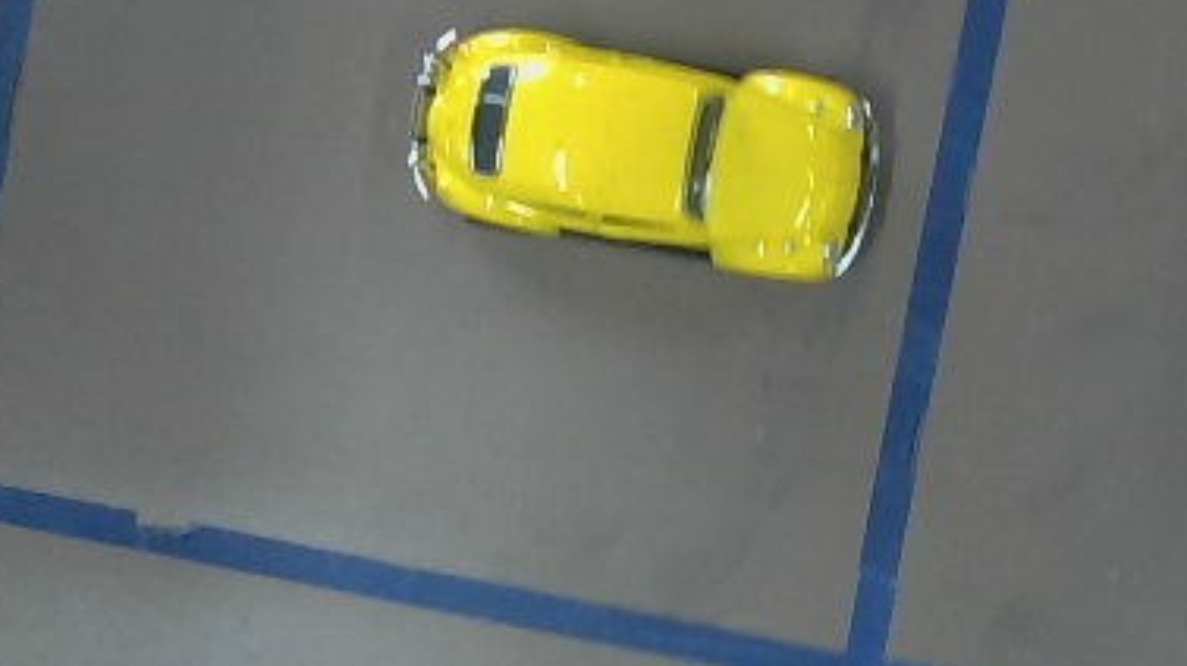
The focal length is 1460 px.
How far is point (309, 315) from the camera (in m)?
0.375
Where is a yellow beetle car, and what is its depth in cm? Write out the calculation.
Pixel: (541, 130)
Edges: (412, 113), (874, 190)
Size in the image = √((874 - 412)² + (190 - 113)²) = 468 px
Real size ≈ 11.4 cm
Distance from the camera = focal length · real size / size in the image = 1460 · 11.4 / 468 = 35.6 cm
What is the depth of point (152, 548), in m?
0.379
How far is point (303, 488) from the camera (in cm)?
37.7
